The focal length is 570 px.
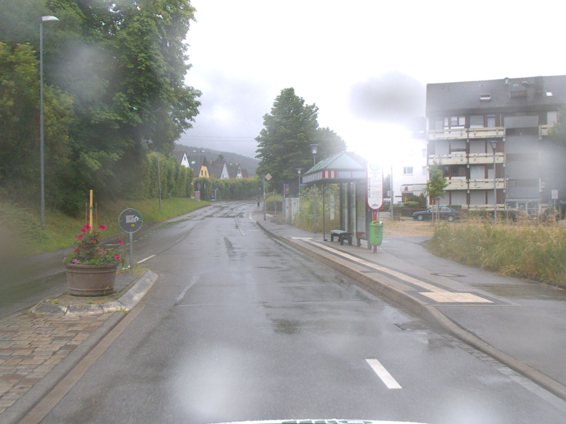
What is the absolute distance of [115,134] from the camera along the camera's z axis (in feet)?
104

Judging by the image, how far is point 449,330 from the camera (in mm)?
7371

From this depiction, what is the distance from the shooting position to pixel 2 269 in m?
15.1

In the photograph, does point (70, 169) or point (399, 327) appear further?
point (70, 169)

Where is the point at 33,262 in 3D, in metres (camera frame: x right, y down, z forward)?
(-7.37, 1.42, 17.06)

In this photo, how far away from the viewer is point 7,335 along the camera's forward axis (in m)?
6.75

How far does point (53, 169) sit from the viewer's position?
29975mm

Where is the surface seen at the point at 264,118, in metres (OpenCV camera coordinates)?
(-2.28, -11.20, 71.91)

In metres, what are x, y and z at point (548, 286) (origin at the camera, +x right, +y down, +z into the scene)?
(5.12, 1.37, 10.89)

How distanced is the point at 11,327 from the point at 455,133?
6175 centimetres

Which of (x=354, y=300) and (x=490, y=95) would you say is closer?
(x=354, y=300)

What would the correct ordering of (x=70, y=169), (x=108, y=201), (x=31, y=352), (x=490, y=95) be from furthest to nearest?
(x=490, y=95) > (x=108, y=201) > (x=70, y=169) > (x=31, y=352)

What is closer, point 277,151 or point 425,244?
point 425,244

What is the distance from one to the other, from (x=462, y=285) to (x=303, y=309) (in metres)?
3.26

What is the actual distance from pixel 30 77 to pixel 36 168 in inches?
178

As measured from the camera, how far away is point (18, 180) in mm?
22162

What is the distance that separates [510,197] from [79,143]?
48.8 meters

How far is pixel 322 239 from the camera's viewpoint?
23315mm

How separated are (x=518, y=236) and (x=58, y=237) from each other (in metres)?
17.0

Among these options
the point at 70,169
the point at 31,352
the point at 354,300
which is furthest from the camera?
the point at 70,169

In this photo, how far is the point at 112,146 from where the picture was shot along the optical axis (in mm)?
30867

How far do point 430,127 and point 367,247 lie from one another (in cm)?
4882

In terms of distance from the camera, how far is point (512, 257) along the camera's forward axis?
12174 mm
